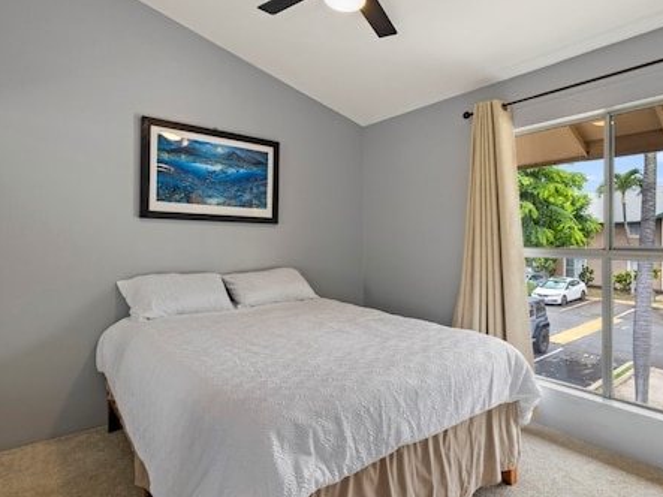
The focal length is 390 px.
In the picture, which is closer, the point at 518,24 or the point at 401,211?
the point at 518,24

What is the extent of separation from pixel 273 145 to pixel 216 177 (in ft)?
1.87

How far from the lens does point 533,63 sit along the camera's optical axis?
2.52 m

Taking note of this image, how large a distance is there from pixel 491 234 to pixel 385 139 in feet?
5.07

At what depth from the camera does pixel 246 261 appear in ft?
10.7

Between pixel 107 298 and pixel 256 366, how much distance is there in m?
1.59

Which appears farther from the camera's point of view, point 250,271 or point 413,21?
point 250,271

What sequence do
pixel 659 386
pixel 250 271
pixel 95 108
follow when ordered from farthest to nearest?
pixel 250 271 → pixel 95 108 → pixel 659 386

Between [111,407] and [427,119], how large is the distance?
3.13 meters

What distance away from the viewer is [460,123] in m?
3.03

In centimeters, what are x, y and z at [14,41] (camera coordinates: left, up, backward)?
(183, 121, -240)

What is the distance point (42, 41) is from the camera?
248 cm

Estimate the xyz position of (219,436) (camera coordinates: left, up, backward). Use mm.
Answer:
(329, -560, -1215)

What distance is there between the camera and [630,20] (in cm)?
202

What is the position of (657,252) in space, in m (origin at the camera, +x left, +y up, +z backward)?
(-1.84, -0.02, -2.10)

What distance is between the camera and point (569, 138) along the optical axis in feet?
8.36

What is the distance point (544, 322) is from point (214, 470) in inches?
95.8

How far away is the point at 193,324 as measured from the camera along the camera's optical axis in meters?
2.35

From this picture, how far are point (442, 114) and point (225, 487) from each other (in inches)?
116

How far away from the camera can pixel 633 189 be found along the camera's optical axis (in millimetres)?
2252

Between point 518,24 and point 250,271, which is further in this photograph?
point 250,271

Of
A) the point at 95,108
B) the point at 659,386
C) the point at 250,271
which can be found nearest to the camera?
the point at 659,386

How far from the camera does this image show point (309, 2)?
8.04 ft
